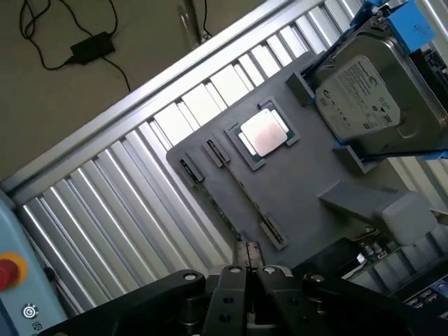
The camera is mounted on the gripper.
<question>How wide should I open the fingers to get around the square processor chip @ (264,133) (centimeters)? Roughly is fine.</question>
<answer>5 cm</answer>
